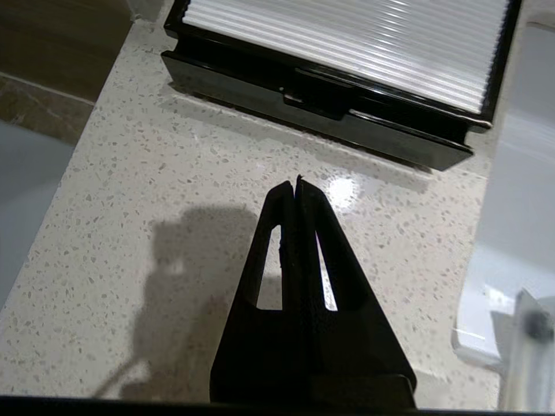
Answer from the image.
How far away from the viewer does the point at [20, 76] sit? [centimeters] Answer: about 57.3 centimeters
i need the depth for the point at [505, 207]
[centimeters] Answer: about 43.8 centimeters
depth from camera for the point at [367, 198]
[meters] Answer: about 0.292 meters
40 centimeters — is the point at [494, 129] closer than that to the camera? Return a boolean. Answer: true
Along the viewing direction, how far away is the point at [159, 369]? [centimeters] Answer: about 26.2 centimeters
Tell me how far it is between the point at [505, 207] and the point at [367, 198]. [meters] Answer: about 0.241 meters
